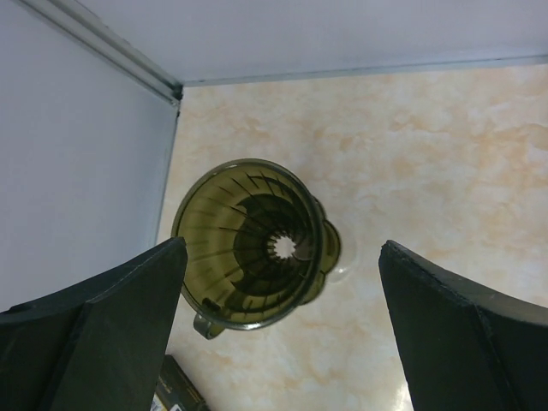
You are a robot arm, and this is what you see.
Q: please estimate depth for the point at (118, 117)
1. 0.469 metres
2. 0.246 metres
A: 1
Q: Does the point at (182, 159) appear deeper in the image than the point at (160, 359)?
1. No
2. Yes
A: 2
Q: So how far is the point at (110, 216) from the point at (420, 121)?
1. 1.388 metres
2. 0.937 metres
3. 0.427 metres
4. 0.632 metres
A: 3
Q: How far back from the lens is the point at (377, 313)?
1. 0.233 metres
2. 0.148 metres
3. 0.094 metres
4. 0.367 metres
A: 4
